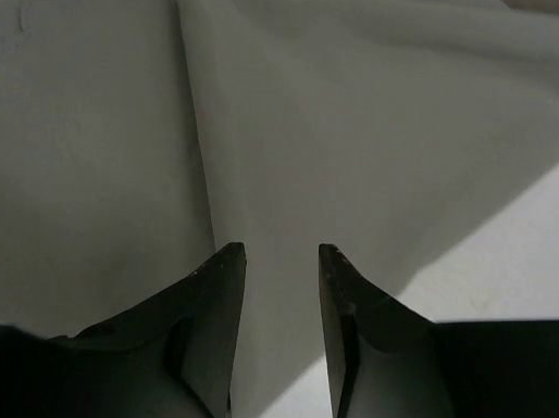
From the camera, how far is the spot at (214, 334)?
Looks like 10.3 cm.
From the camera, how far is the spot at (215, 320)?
Looks like 10.4 cm.
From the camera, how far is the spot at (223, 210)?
Looks like 24.2 cm.
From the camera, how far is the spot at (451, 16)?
Looks like 26.9 cm.
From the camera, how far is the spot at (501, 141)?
Looks like 31.2 cm.
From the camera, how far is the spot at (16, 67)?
Looks like 22.7 cm.
